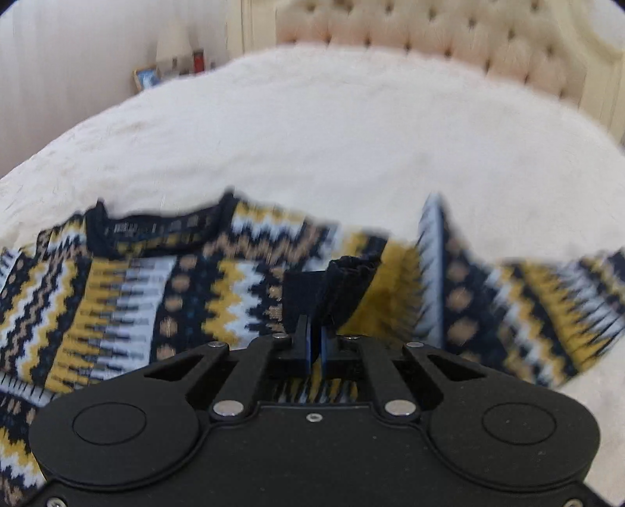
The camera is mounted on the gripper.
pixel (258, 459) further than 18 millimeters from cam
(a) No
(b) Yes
b
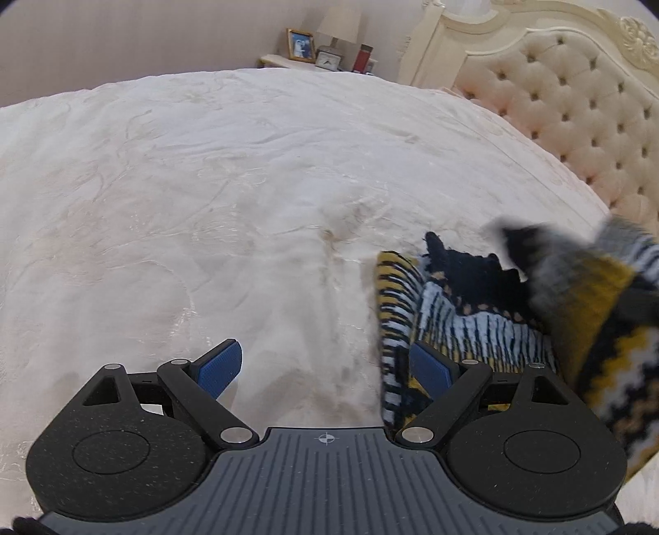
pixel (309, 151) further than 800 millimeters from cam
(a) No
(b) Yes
a
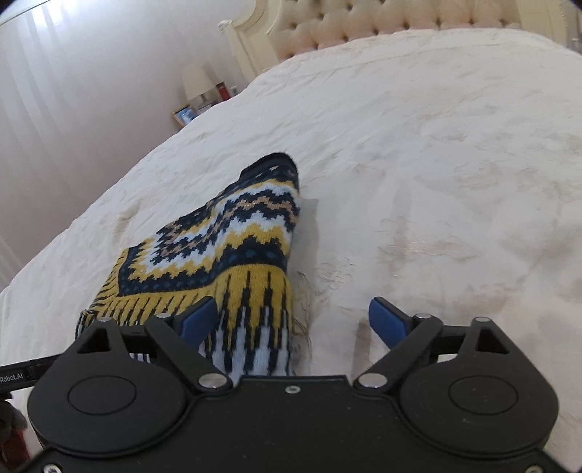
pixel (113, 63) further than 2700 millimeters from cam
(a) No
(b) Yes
a
